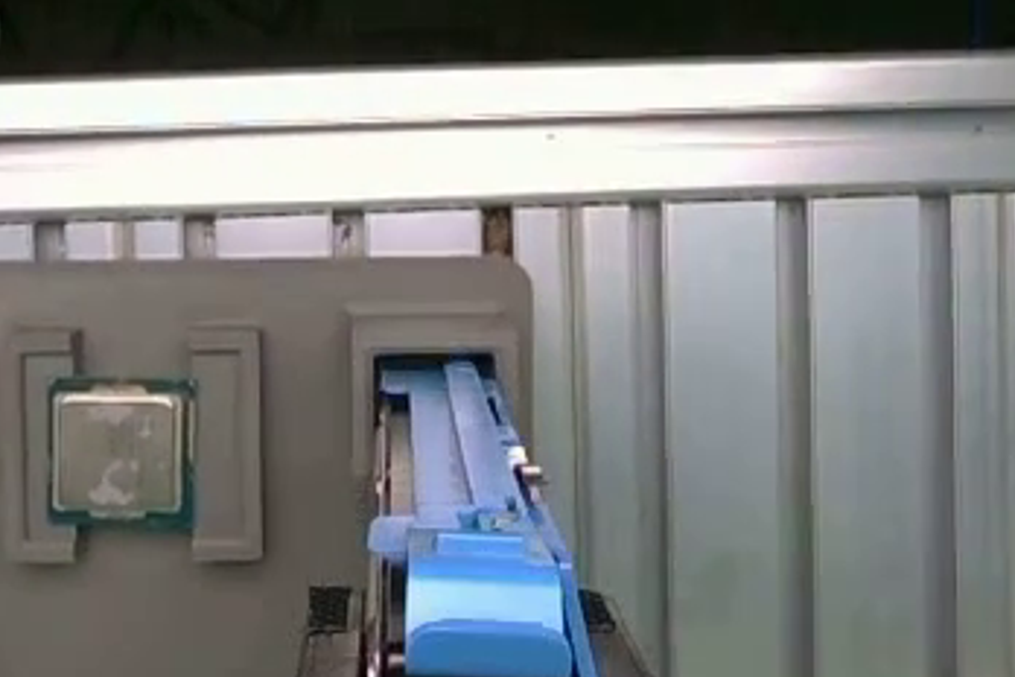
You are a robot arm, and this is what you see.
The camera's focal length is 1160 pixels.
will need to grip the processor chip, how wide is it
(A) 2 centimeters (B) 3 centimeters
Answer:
B
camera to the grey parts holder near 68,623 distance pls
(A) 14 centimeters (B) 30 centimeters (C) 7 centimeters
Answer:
B
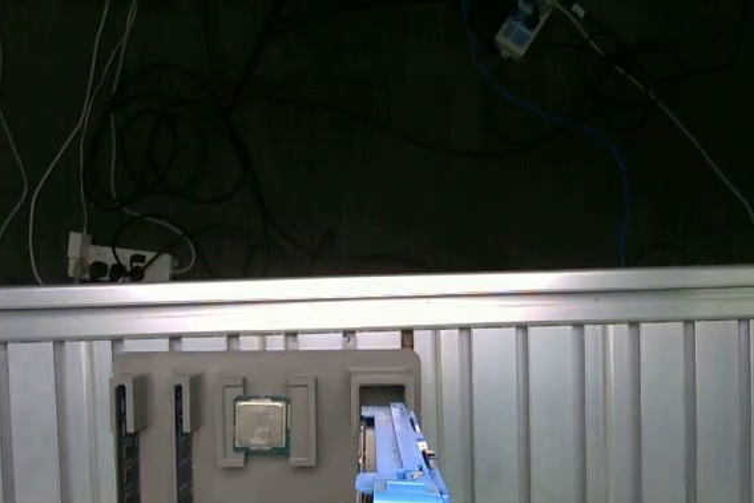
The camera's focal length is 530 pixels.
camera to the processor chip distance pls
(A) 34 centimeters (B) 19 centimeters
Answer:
A
